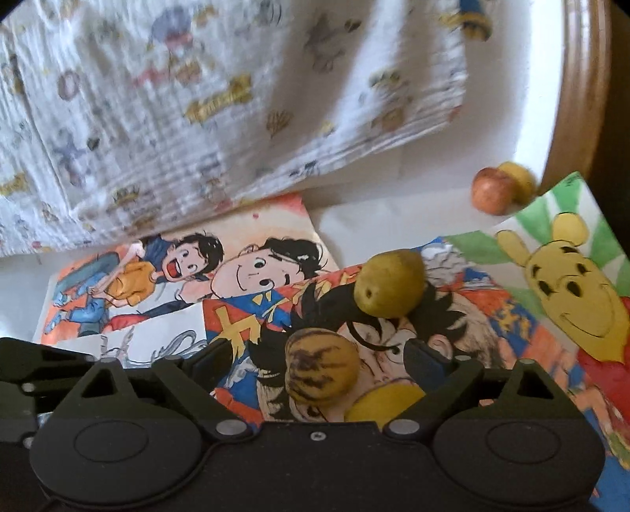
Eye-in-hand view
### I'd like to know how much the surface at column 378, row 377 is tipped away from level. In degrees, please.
2°.

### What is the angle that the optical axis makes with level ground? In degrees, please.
40°.

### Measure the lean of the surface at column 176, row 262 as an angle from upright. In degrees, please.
85°.

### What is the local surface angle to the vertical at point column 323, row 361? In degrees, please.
63°.

